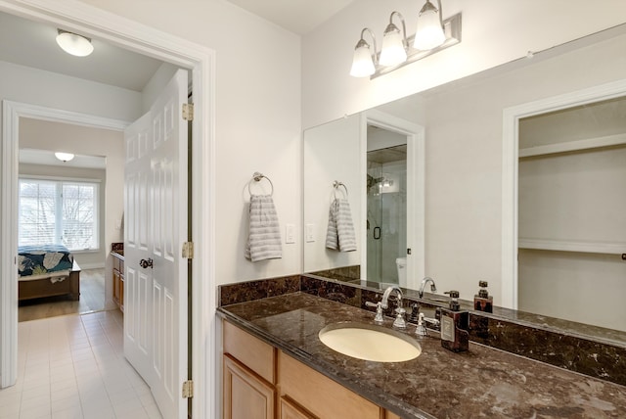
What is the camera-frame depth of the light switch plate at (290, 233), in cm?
199.1
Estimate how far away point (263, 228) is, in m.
1.77
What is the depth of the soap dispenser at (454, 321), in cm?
111.1
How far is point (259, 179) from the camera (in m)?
1.83
